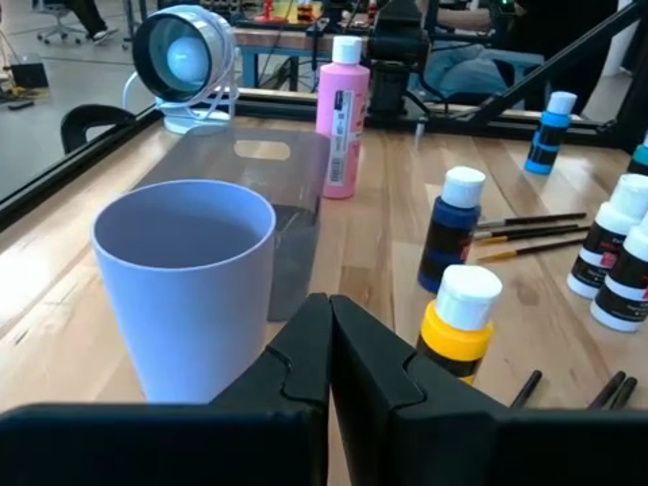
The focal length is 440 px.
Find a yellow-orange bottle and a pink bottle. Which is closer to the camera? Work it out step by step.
Yellow-orange bottle: at (456, 330), depth ≈ 20.9 cm
Pink bottle: at (343, 88), depth ≈ 43.4 cm
Depths: 20.9 < 43.4
Closer: yellow-orange bottle
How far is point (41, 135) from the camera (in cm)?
325.8
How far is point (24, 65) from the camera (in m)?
3.863
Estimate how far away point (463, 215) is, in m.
0.317
